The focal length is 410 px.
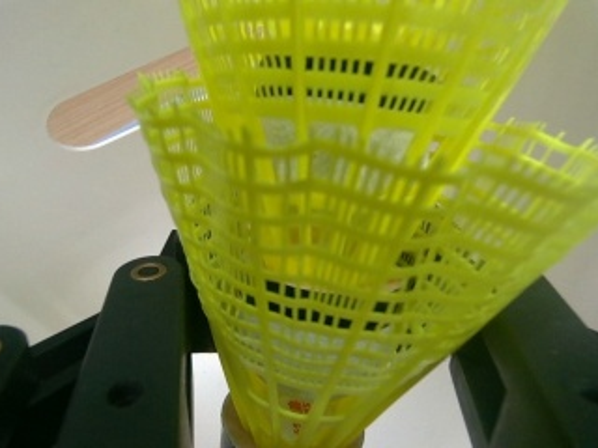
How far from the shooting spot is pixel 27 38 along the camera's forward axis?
106 millimetres

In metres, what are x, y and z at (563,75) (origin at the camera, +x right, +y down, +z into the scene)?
(0.065, -0.037, 0.103)

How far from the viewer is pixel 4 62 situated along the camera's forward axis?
10.7cm

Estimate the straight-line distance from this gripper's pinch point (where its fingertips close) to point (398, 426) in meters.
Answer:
0.125

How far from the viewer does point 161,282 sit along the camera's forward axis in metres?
0.075

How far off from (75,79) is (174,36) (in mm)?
34

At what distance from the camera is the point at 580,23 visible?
3.90 inches

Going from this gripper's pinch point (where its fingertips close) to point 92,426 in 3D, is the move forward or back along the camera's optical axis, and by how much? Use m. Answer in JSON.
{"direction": "back", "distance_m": 0.064}

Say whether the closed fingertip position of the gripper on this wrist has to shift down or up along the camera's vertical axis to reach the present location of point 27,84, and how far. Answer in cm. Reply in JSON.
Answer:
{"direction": "up", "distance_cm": 4.3}

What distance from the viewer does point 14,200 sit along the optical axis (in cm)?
13.3

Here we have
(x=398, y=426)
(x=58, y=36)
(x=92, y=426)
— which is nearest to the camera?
(x=92, y=426)

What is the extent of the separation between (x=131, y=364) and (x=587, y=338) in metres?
0.071

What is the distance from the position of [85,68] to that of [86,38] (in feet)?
0.033

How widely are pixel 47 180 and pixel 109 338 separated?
0.103 meters

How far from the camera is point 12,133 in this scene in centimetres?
12.2

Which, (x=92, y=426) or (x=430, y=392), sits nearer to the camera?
(x=92, y=426)

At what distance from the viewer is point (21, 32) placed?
0.104 m

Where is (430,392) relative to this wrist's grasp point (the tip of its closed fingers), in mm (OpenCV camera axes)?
(58, 77, 80)

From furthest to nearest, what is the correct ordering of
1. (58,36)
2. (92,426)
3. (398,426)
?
(398,426)
(58,36)
(92,426)

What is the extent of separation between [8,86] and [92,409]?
0.107m

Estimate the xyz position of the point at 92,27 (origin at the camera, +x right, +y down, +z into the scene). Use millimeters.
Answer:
(-59, -57, 113)

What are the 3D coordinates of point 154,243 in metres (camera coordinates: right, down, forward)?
(-0.070, 0.009, 0.192)

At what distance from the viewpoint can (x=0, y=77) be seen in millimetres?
110

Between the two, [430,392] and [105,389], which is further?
[430,392]

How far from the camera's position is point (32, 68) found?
11.3 centimetres

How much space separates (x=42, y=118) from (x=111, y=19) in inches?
1.54
